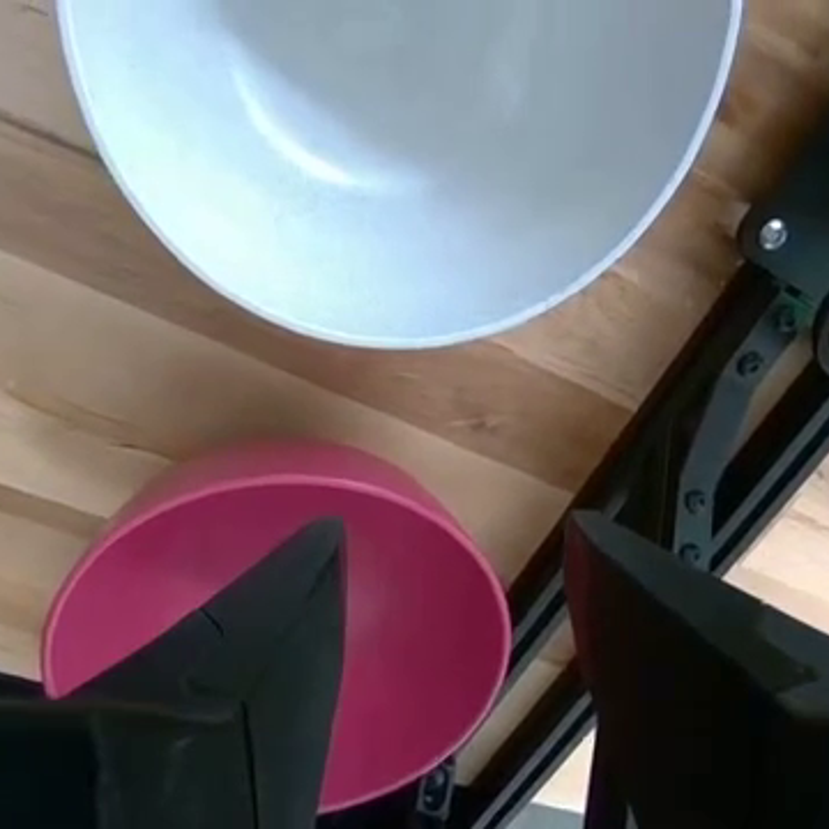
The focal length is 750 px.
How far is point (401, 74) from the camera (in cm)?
23.5
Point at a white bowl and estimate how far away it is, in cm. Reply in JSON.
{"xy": [397, 162], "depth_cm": 24.6}
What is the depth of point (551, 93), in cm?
22.8
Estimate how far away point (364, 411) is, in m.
0.29
